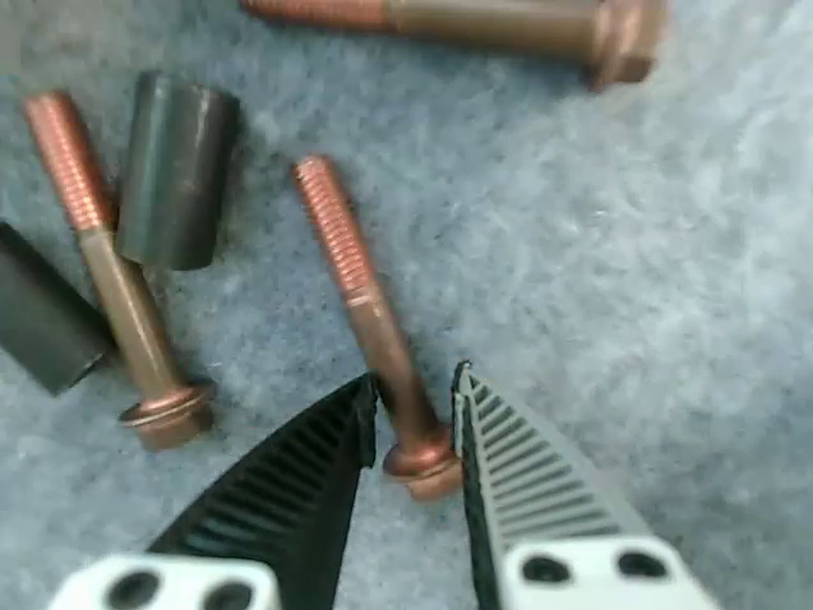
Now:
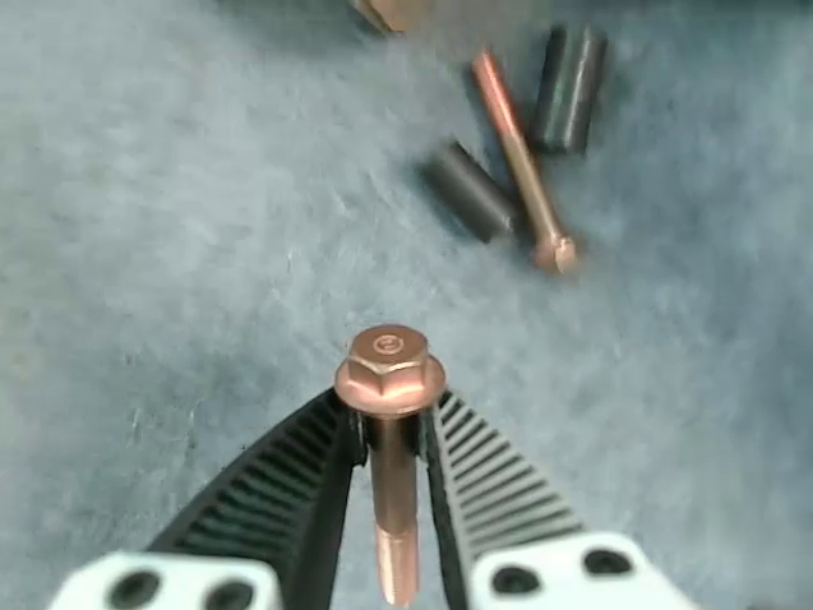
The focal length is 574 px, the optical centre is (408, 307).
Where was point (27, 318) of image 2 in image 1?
out of view
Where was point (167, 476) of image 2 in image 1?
out of view
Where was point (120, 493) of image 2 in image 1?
out of view
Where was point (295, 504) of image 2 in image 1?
on the gripper
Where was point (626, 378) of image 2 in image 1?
hidden
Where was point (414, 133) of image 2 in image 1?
out of view
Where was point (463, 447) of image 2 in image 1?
on the gripper
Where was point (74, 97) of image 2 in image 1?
out of view
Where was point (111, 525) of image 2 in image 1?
out of view
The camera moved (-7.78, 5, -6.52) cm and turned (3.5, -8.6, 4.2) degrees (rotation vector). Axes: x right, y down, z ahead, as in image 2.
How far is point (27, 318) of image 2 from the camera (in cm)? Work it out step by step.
Same point in image 1: out of view, so can't triangulate
Depth by eye ≈ 25.1 cm
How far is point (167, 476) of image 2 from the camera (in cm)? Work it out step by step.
Same point in image 1: out of view, so can't triangulate
Depth by eye ≈ 25.5 cm
